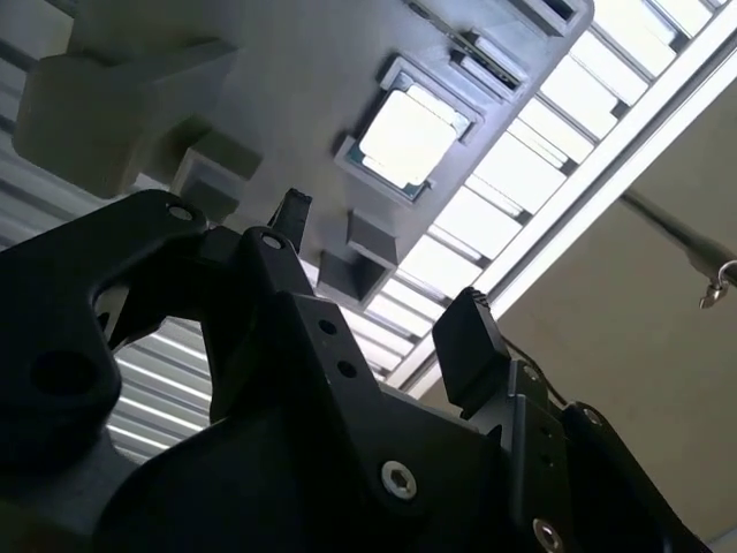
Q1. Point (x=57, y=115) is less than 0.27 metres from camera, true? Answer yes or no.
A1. Yes.

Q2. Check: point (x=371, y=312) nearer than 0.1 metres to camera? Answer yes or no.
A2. No.

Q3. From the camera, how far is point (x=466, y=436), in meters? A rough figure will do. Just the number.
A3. 0.09

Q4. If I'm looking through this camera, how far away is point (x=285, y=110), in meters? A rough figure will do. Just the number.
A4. 0.25

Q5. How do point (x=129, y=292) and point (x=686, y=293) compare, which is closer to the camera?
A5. point (x=129, y=292)

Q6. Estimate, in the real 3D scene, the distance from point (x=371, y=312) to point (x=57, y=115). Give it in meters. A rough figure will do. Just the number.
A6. 0.24

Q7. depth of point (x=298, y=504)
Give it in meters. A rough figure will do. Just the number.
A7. 0.06

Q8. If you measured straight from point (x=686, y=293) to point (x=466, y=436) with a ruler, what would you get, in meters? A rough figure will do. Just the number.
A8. 1.53

